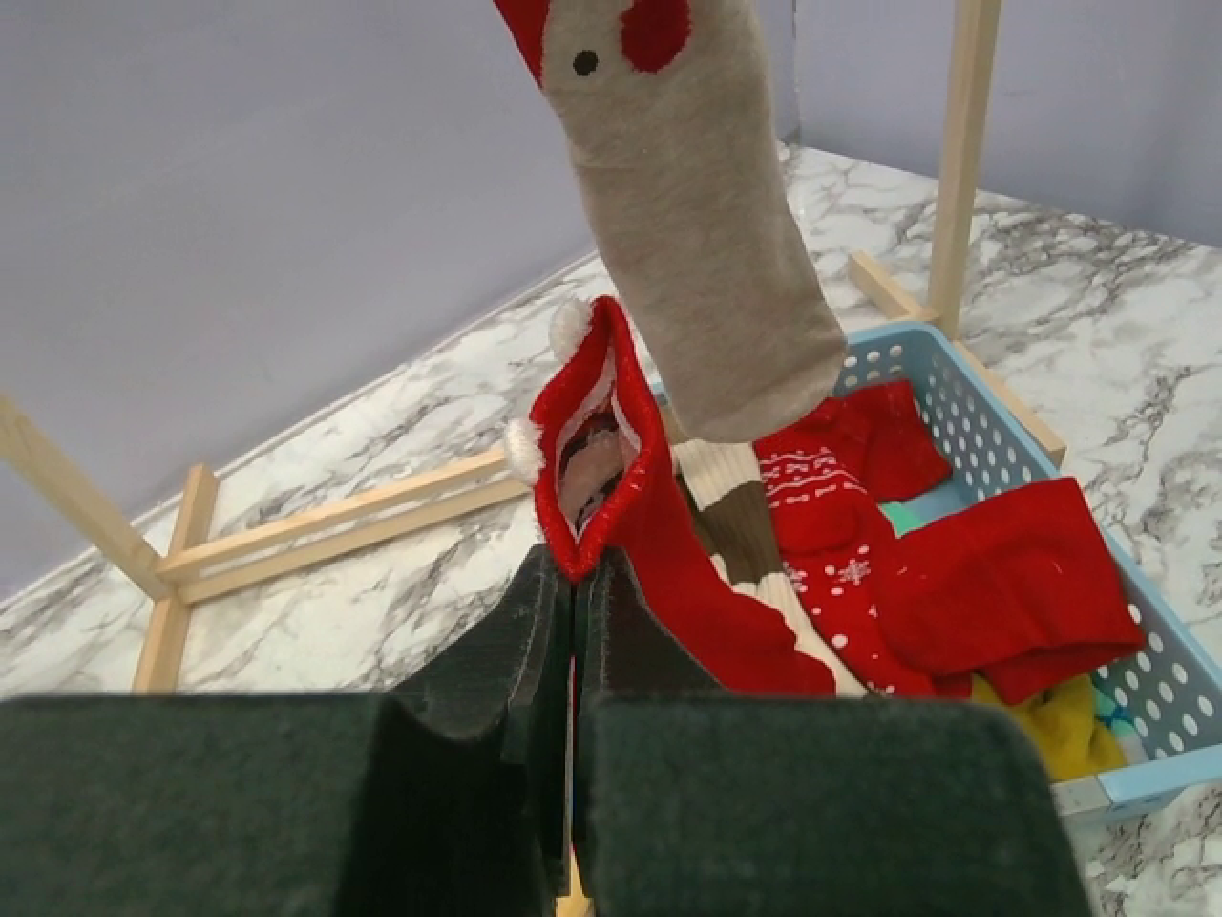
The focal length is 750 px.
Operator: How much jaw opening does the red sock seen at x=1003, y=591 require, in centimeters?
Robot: 10.3 centimeters
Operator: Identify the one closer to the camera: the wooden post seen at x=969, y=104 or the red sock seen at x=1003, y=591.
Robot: the red sock
